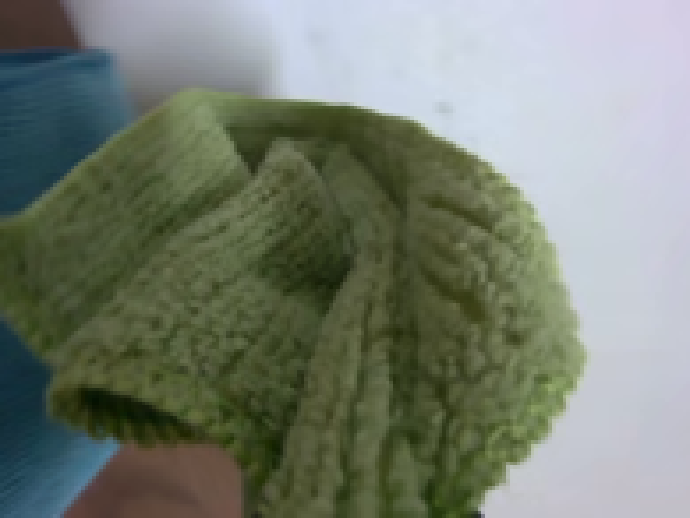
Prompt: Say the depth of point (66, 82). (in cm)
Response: ~14.5 cm.

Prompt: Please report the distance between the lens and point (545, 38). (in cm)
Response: ~19.3 cm.

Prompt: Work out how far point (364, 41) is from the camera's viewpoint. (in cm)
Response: ~19.9 cm.

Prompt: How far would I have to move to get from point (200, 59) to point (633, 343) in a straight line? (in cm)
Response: ~28.2 cm.

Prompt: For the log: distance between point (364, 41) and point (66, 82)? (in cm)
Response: ~11.5 cm.

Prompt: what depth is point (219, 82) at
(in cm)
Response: ~21.4 cm.

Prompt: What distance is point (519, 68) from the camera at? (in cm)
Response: ~20.0 cm.

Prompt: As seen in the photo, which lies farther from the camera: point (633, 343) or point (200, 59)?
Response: Point (633, 343).

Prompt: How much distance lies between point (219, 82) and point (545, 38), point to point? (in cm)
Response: ~14.4 cm.

